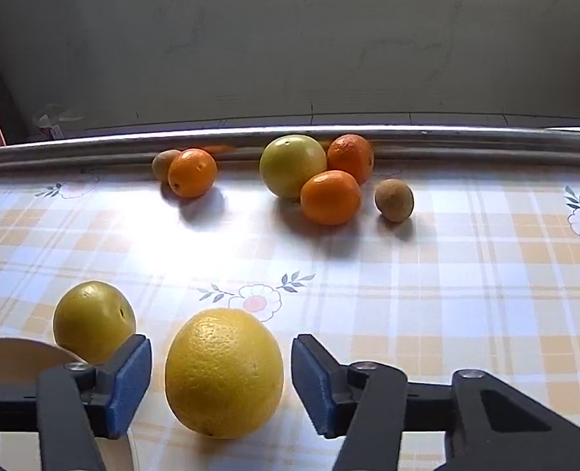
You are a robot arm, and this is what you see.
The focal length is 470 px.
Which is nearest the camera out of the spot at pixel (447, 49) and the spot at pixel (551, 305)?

The spot at pixel (551, 305).

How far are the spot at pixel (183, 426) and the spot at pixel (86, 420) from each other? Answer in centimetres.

17 centimetres.

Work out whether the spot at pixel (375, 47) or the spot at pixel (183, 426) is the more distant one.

The spot at pixel (375, 47).

